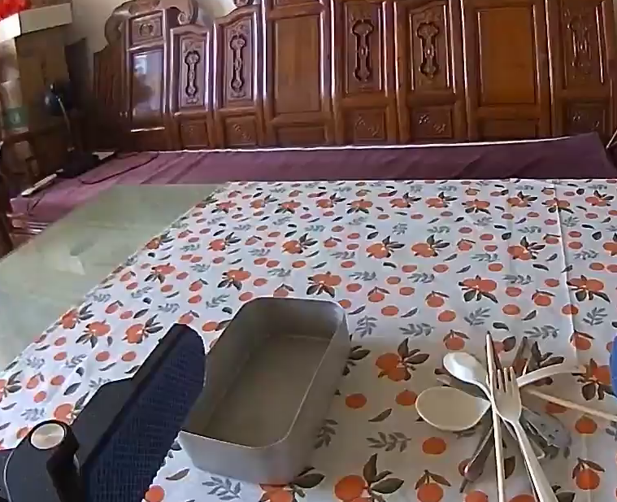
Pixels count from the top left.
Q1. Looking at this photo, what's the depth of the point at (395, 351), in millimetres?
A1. About 530 millimetres

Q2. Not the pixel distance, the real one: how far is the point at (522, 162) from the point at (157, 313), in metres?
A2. About 1.005 metres

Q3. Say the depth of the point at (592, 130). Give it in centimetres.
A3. About 130.5 centimetres

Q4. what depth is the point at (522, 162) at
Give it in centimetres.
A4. About 123.0 centimetres

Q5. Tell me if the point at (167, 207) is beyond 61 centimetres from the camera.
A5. Yes

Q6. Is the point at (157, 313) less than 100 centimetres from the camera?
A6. Yes

